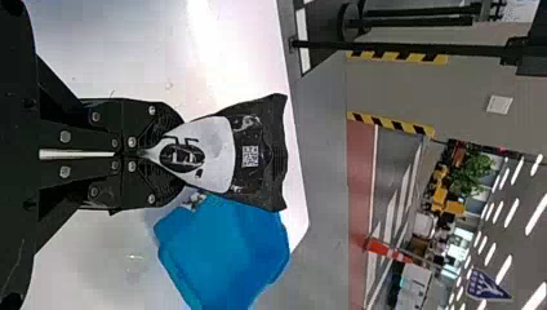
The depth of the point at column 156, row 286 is 0.46 m.
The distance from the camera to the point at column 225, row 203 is 0.54 m.
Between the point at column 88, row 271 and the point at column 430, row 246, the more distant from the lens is the point at column 430, row 246.
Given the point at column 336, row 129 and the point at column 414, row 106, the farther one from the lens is the point at column 336, row 129.
